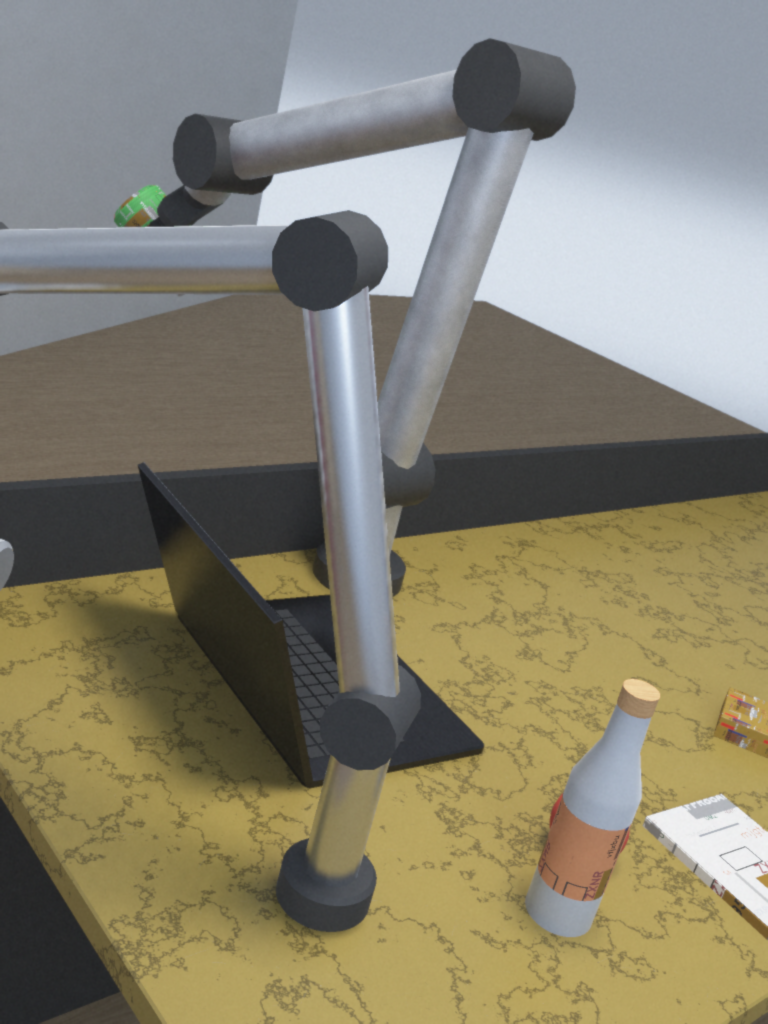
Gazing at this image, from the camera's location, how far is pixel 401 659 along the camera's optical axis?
1279mm

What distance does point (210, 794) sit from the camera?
1.005 m

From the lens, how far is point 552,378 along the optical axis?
5760mm

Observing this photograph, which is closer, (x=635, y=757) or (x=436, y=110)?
(x=635, y=757)

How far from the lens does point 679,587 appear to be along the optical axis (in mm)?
1691

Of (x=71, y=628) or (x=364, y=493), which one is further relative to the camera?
(x=71, y=628)

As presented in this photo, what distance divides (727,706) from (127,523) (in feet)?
2.435

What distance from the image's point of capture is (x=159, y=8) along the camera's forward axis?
14.248 feet

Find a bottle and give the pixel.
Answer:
(593, 819)

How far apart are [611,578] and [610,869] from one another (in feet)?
2.553

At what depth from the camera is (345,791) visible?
0.849m

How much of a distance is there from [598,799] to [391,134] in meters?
0.772

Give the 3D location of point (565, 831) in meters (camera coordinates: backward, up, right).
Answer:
(-0.916, -0.263, 0.149)

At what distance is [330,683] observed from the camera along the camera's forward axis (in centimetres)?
119.6

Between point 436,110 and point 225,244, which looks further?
point 436,110

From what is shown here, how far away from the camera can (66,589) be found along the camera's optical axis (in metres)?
1.273

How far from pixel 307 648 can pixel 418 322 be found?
39.5cm

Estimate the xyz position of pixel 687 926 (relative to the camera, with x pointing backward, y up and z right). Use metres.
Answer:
(-0.991, -0.369, 0.270)
